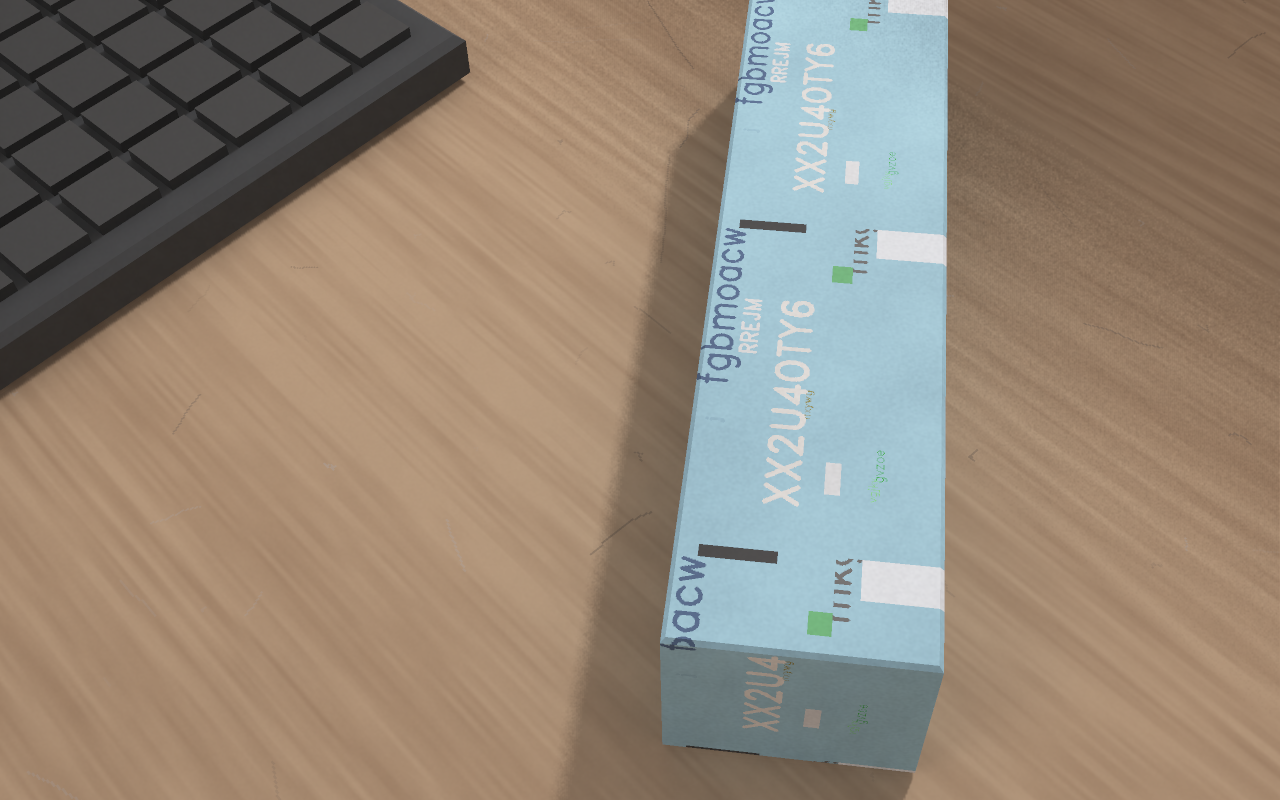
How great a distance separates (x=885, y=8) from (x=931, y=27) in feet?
0.039

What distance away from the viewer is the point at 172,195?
337mm

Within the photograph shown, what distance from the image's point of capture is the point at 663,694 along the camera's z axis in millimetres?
250

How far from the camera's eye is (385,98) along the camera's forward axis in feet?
1.184

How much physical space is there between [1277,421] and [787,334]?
0.111 meters

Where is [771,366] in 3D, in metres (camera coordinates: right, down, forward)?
(0.024, -0.006, 0.270)

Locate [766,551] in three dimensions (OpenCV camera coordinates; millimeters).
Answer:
(21, 25, 246)

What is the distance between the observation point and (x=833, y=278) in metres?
0.283

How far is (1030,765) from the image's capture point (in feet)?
0.860

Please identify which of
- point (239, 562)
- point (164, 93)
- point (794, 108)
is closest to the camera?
point (239, 562)

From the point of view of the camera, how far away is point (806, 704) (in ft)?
0.807

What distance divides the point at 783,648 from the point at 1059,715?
6.5cm

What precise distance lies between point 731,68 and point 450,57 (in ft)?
0.235

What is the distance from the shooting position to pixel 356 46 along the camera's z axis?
0.364m

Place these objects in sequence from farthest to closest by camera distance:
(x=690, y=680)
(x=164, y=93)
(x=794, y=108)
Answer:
1. (x=164, y=93)
2. (x=794, y=108)
3. (x=690, y=680)

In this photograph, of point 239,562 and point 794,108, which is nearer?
point 239,562

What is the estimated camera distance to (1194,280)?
0.333 meters

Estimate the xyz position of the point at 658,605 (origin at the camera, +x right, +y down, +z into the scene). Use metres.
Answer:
(0.004, 0.039, 0.284)

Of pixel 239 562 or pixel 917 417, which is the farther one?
pixel 239 562

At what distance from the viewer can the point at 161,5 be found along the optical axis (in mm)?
379

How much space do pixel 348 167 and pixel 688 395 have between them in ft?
0.358

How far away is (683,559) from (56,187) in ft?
0.600

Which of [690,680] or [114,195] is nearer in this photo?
[690,680]
